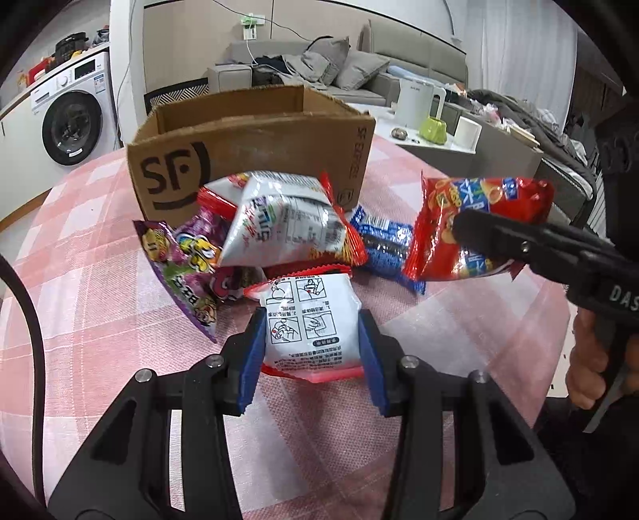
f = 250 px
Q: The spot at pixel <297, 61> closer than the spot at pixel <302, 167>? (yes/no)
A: No.
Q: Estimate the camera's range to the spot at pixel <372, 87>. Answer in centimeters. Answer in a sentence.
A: I'd say 184.7 cm.
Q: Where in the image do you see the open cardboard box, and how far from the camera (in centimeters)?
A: <256, 136>, 17.2 cm
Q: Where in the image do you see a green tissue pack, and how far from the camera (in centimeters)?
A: The camera can't see the green tissue pack from here.
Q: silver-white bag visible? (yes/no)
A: Yes.
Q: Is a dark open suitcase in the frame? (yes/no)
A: No.
